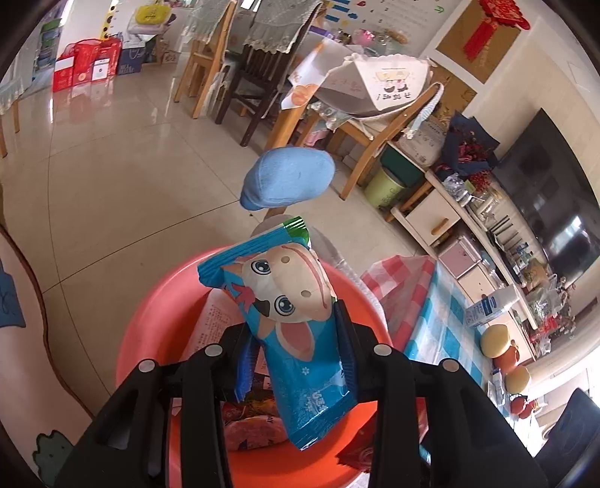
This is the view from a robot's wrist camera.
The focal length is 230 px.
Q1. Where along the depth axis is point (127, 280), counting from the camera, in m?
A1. Somewhere near 0.555 m.

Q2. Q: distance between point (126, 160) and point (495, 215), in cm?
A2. Somewhere around 222.4 cm.

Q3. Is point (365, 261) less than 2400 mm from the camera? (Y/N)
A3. Y

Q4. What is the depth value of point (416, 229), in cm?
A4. Estimated at 134.0 cm.

